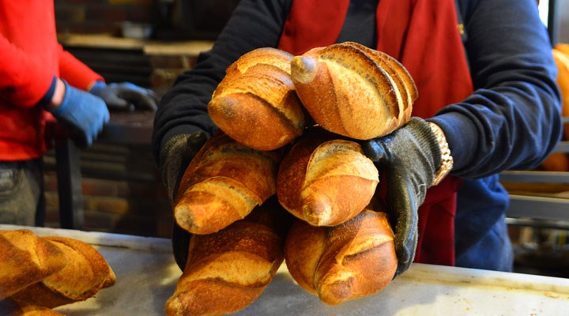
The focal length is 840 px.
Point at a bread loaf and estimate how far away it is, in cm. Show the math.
Location: (354, 89)
Edges: (291, 69), (411, 108)
Apparent size = sqrt((411 - 291)**2 + (108 - 69)**2) = 126 px
True size ~ 13.7 cm
Distance = focal length * true size / apparent size = 840 * 13.7 / 126 = 91.3 cm
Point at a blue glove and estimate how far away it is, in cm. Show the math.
Location: (126, 96)
Edges: (90, 90), (157, 102)
Apparent size = sqrt((157 - 90)**2 + (102 - 90)**2) = 68 px
True size ~ 16.2 cm
Distance = focal length * true size / apparent size = 840 * 16.2 / 68 = 200.1 cm
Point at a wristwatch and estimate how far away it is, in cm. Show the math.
Location: (444, 154)
Edges: (437, 125), (443, 178)
Apparent size = sqrt((443 - 437)**2 + (178 - 125)**2) = 53 px
True size ~ 6.8 cm
Distance = focal length * true size / apparent size = 840 * 6.8 / 53 = 107.8 cm
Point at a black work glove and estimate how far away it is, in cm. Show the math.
Location: (406, 179)
Edges: (401, 272), (412, 118)
Apparent size = sqrt((412 - 401)**2 + (272 - 118)**2) = 154 px
True size ~ 18.3 cm
Distance = focal length * true size / apparent size = 840 * 18.3 / 154 = 99.8 cm
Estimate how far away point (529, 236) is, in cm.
274.9
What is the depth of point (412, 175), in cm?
101.0
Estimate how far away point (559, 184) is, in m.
1.81
